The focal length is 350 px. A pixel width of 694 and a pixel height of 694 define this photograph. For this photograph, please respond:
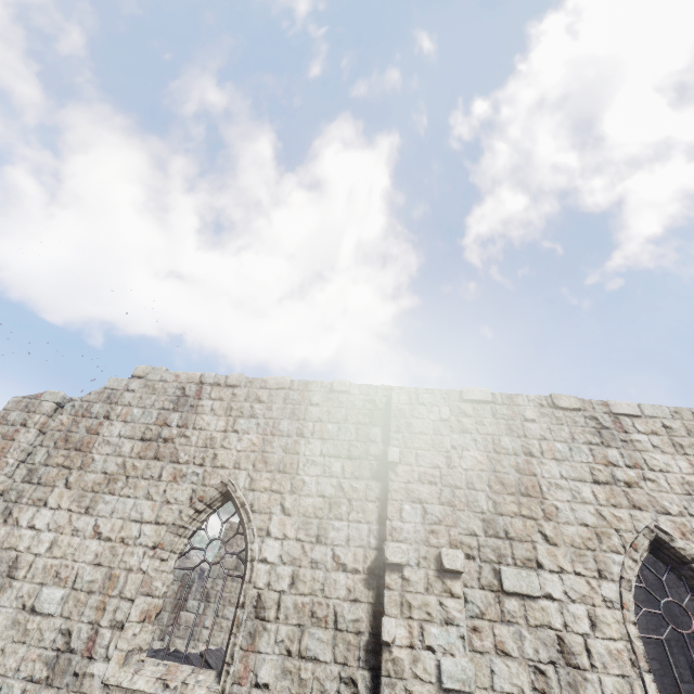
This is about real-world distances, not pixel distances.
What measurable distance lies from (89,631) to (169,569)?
55.1 inches

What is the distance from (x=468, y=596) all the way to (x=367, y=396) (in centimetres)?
436

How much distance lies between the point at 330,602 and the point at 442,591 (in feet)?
6.38

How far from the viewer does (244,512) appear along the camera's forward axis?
7102 mm

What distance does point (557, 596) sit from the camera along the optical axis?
19.1 ft

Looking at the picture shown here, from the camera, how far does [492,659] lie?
212 inches

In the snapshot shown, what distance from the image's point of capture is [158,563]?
6715 millimetres

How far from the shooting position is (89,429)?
27.9 feet

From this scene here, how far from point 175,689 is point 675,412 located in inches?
436

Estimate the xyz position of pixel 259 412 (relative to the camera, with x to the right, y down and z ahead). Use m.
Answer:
(-2.14, 1.61, 8.50)

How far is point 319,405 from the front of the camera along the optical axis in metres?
8.49

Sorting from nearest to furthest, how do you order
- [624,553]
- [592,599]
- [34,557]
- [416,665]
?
[416,665] → [592,599] → [624,553] → [34,557]

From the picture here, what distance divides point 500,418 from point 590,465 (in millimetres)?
1896

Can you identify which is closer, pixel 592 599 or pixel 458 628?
pixel 458 628

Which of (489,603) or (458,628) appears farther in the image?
(489,603)

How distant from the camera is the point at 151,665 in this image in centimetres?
591

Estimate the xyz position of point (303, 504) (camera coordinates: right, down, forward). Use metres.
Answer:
(-0.89, 3.21, 7.07)

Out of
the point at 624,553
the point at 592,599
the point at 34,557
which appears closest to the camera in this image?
the point at 592,599

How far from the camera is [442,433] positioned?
24.8 ft

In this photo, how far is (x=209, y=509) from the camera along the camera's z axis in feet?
24.3

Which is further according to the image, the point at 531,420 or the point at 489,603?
the point at 531,420

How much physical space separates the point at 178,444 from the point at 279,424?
239cm

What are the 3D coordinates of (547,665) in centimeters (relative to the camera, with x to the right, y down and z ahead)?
(306, 487, 531)
